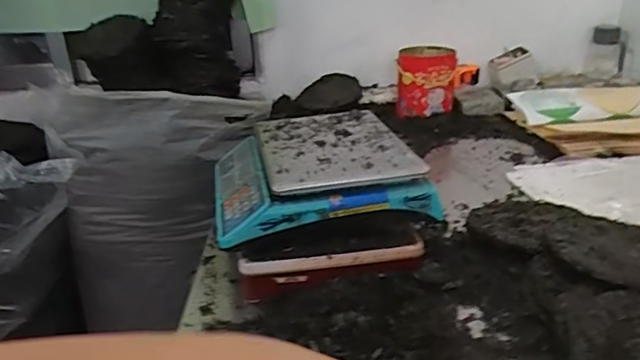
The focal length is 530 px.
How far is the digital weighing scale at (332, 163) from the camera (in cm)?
91.2
